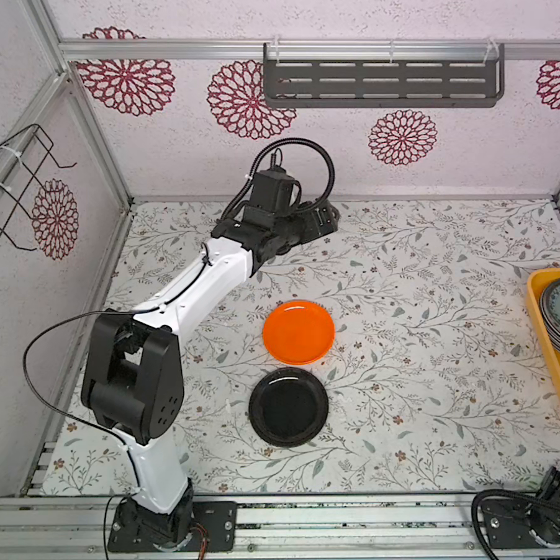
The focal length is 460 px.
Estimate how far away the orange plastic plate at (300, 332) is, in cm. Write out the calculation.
Edges: (275, 308), (324, 357)
True size ~ 15.0 cm
Apparent size = sqrt((324 - 275)**2 + (357 - 308)**2) = 69 px
Depth = focal length * true size / apparent size = 460 * 15.0 / 69 = 100.0 cm
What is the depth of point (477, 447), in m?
0.84
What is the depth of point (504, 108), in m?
1.10
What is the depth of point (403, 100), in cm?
96.0
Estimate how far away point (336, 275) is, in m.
1.09
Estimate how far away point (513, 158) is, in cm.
120.6
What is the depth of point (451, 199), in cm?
124.8
